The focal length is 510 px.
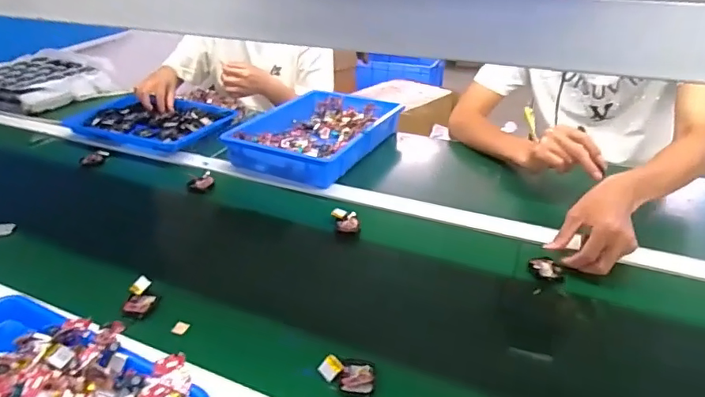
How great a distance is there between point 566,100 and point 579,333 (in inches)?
19.43

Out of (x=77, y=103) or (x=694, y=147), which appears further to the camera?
(x=77, y=103)

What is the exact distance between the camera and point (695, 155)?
0.797 m

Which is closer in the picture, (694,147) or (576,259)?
(576,259)

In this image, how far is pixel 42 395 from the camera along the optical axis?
0.445 metres

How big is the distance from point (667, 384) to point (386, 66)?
230.1cm

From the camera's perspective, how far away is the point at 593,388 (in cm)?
76.1

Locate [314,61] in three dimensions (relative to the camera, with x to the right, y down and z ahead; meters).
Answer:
(-0.099, -0.348, 1.237)

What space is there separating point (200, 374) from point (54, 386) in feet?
0.424

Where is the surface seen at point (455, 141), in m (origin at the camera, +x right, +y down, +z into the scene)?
(0.211, -0.124, 1.062)

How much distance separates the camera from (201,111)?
3.503ft

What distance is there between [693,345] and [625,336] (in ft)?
0.246

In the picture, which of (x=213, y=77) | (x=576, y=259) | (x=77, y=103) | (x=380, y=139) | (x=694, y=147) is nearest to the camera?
(x=576, y=259)

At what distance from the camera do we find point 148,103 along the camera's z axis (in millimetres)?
1076

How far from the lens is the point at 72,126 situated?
1067 millimetres

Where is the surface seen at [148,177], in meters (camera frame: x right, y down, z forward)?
(-0.442, -0.049, 1.064)

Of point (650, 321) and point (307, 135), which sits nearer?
point (650, 321)

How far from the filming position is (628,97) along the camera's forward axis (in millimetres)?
995

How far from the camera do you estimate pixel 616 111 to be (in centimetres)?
101.9

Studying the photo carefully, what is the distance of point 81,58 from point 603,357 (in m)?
1.394

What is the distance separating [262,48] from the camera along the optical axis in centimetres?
124.0

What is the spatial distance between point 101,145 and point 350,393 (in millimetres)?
763

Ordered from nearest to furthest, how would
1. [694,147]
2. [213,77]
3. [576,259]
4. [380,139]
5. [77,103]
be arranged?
[576,259]
[694,147]
[380,139]
[77,103]
[213,77]
